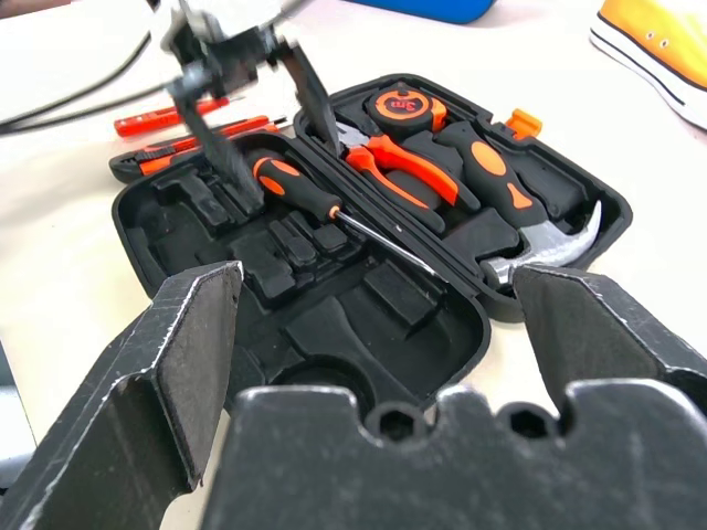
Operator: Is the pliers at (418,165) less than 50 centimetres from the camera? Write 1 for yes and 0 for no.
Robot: 1
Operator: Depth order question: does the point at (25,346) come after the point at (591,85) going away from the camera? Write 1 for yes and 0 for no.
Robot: 0
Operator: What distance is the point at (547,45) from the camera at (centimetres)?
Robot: 51.5
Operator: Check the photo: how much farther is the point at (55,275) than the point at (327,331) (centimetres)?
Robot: 4.7
